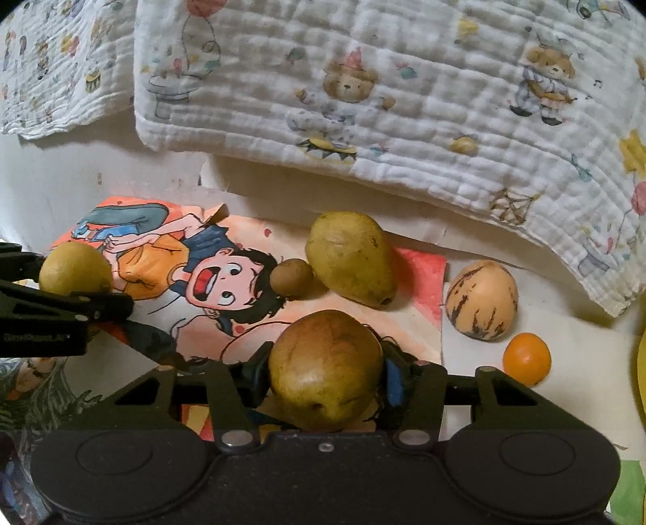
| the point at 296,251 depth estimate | 9.6 in |
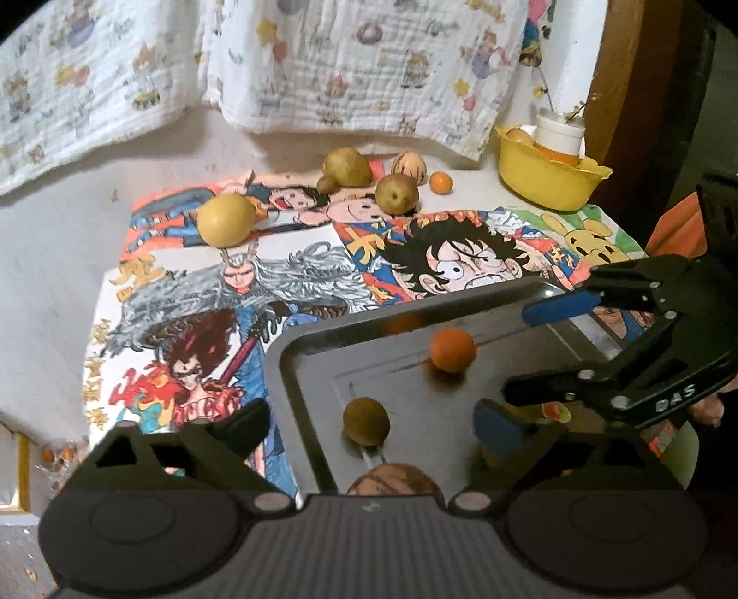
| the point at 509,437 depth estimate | 4.1 in |
